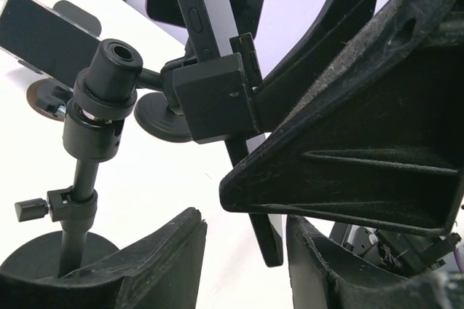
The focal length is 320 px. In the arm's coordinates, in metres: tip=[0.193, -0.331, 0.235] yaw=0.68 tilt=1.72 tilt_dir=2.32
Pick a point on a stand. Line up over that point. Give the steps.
Stand: at (100, 105)
Going straight down, the gripper lands at: (244, 213)
Error right in the picture ≈ -0.075 m
Error up in the picture ≈ 0.021 m
Picture right, in the arm's axes = (cos(yaw), sin(yaw)) = (cos(0.68), sin(0.68)) = (0.778, 0.629)
Picture up, in the arm's axes = (-sin(yaw), cos(yaw)) = (-0.629, 0.778)
Move = error right · picture right + error up · picture up = -0.075 · (0.778, 0.629) + 0.021 · (-0.629, 0.778) = (-0.072, -0.031) m
Goal = tip + move = (0.193, -0.331) + (-0.072, -0.031) = (0.121, -0.362) m
Length of the move = √((-0.072)² + (-0.031)²) = 0.078 m
Lined up to begin with (within 0.02 m)? 0.078 ≥ 0.02, so no
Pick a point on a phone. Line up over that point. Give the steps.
Phone: at (46, 41)
Going straight down, the gripper lands at: (244, 213)
Error right in the picture ≈ -0.224 m
Error up in the picture ≈ 0.297 m
Picture right, in the arm's axes = (cos(yaw), sin(yaw)) = (cos(0.68), sin(0.68)) = (0.778, 0.629)
Picture up, in the arm's axes = (-sin(yaw), cos(yaw)) = (-0.629, 0.778)
Move = error right · picture right + error up · picture up = -0.224 · (0.778, 0.629) + 0.297 · (-0.629, 0.778) = (-0.361, 0.090) m
Goal = tip + move = (0.193, -0.331) + (-0.361, 0.090) = (-0.168, -0.241) m
Length of the move = √((-0.361)² + 0.090²) = 0.372 m
Lined up to begin with (within 0.02 m)? 0.372 ≥ 0.02, so no
